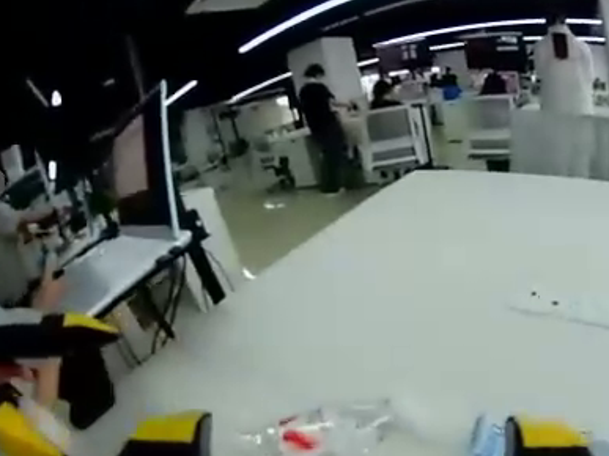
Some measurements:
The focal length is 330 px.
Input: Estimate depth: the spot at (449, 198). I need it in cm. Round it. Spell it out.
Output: seventy-three centimetres
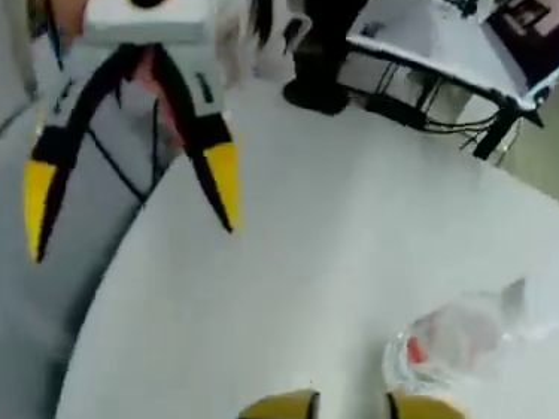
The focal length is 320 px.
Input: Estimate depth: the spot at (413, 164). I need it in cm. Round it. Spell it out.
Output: forty-one centimetres
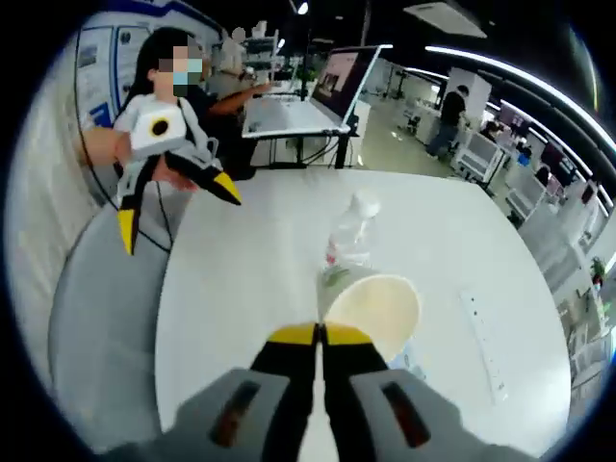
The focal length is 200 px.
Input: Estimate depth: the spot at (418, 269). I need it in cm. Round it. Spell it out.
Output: thirty-eight centimetres
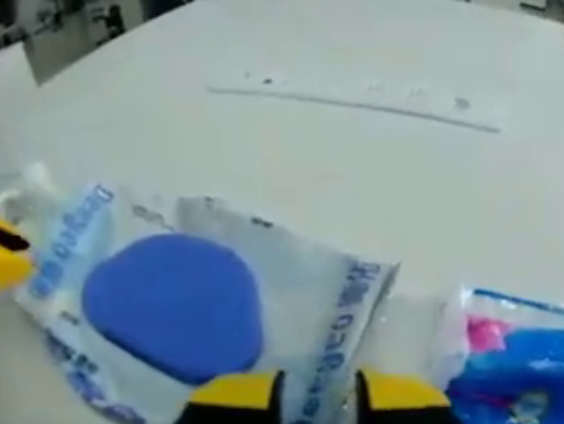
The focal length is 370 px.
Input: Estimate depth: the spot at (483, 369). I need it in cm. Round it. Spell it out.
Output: ten centimetres
